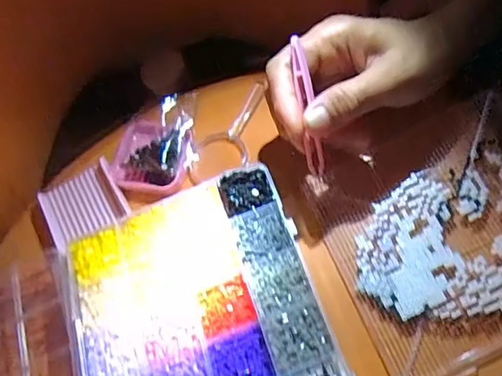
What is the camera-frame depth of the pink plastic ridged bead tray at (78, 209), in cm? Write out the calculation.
Opposite edges: (48, 233), (123, 194)
Physical span across the view ≈ 5.8 cm
Apparent span = √((123 - 48)² + (233 - 194)²) = 85 px
Focal length ≈ 490 px
Depth = focal length × physical span / apparent span = 490 × 5.8 / 85 = 33.4 cm
